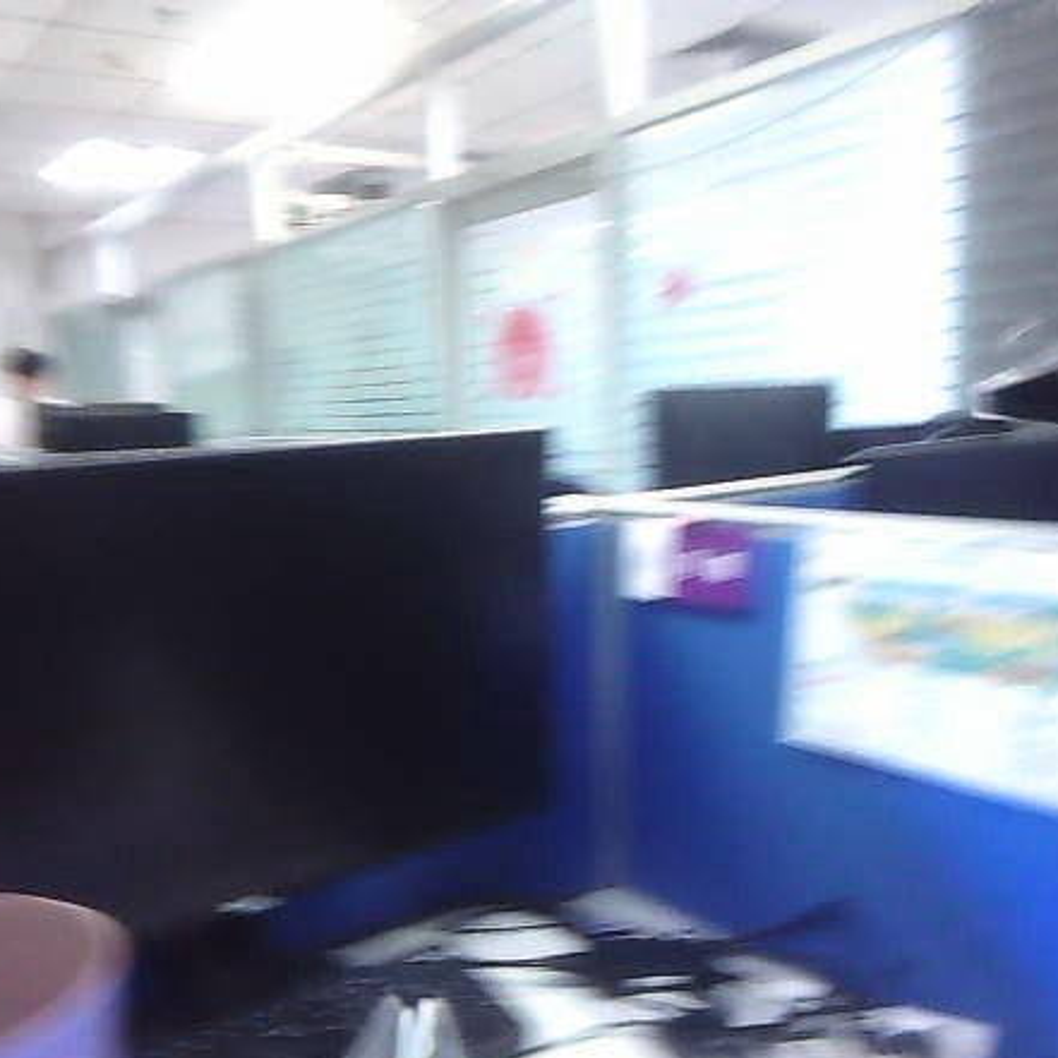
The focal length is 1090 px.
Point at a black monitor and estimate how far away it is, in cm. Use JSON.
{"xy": [154, 689], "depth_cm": 78.3}
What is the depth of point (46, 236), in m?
5.061
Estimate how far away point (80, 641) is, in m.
0.745
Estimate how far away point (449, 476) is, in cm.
91.0
